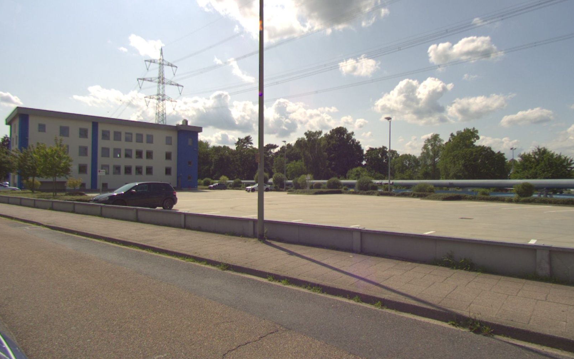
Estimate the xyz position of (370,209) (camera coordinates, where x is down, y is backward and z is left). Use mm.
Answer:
(1728, -21403, -4985)

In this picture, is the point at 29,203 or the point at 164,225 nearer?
the point at 164,225

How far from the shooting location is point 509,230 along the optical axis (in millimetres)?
11511

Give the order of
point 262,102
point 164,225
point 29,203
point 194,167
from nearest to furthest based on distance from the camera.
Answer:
point 262,102 < point 164,225 < point 29,203 < point 194,167

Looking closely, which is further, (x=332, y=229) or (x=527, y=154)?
(x=527, y=154)

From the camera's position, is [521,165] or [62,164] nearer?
[62,164]

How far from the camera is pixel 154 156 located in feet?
230

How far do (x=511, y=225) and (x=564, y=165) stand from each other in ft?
181

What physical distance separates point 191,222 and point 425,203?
21.6 meters

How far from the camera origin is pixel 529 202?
81.7 feet

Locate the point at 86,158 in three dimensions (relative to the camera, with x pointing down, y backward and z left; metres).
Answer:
(-3.62, -61.65, 34.79)

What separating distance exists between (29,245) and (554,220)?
18620 mm

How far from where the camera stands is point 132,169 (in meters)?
67.0

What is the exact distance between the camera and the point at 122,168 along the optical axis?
65.8 meters

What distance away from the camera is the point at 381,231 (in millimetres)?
10872

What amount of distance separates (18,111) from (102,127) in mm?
12213

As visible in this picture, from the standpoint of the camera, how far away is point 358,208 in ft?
70.7

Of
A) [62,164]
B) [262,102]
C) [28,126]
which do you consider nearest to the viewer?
[262,102]

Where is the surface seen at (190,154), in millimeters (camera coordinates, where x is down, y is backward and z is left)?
(-5005, -73059, 19946)

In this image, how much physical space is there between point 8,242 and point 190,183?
214 ft

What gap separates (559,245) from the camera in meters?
8.30

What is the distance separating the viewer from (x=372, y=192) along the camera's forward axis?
133ft

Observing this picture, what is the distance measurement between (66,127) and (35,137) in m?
4.70
